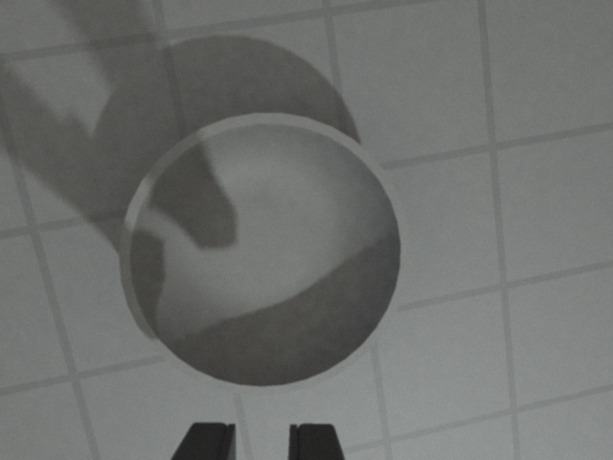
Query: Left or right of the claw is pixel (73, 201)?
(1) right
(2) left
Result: 2
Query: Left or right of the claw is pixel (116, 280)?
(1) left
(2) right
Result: 1
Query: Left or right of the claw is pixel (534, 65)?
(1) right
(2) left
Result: 1
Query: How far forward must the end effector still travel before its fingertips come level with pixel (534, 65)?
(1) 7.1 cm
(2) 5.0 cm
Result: 1
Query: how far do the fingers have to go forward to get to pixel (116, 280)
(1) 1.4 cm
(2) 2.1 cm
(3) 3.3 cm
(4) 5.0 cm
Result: 4
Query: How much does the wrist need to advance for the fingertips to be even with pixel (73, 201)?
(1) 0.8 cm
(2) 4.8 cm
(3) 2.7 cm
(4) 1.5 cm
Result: 2
